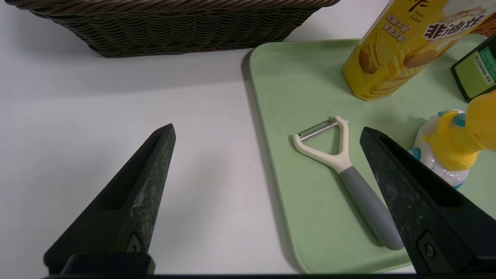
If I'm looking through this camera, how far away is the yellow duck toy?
Its depth is about 24 cm.

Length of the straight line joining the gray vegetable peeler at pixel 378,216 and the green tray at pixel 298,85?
Best guess: 17 cm.

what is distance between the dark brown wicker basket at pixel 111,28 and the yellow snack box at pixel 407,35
Roughly 27 cm in a straight line.

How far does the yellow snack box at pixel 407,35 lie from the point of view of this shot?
The yellow snack box at pixel 407,35 sits about 22 cm away.

